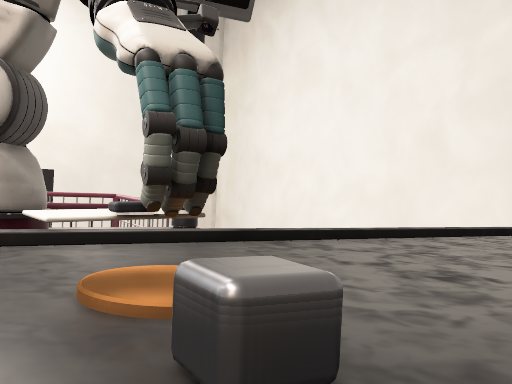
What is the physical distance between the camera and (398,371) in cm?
20.9

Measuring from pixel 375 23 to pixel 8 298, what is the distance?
335.1 centimetres

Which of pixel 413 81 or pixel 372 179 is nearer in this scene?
pixel 413 81

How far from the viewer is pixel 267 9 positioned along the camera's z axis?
14.744 ft

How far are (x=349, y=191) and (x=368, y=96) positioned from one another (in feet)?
2.187

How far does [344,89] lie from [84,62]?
249.9 cm

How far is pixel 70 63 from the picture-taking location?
14.701 ft

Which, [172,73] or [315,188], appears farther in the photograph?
[315,188]

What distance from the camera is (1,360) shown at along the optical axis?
0.200 metres

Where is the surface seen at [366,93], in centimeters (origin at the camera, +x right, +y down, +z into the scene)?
(75.4, -67.2, 333.1)

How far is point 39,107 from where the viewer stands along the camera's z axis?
0.668 m

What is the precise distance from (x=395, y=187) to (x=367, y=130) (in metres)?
0.470

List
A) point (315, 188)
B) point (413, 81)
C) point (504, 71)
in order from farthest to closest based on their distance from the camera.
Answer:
point (315, 188) > point (413, 81) > point (504, 71)

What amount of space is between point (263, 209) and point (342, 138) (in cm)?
119.7

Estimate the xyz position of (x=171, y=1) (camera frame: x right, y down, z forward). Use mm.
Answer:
(-67, -152, 389)

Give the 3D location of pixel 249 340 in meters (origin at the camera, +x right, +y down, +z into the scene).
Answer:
(-0.002, 0.050, 0.164)

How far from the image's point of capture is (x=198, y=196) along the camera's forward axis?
30.8 centimetres

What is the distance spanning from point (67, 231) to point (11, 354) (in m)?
0.347

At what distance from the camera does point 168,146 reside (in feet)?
0.893

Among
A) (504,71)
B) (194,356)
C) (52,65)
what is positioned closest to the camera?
(194,356)

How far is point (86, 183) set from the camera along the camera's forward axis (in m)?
4.594

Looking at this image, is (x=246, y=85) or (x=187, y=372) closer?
(x=187, y=372)

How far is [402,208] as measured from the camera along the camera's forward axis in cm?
302.2
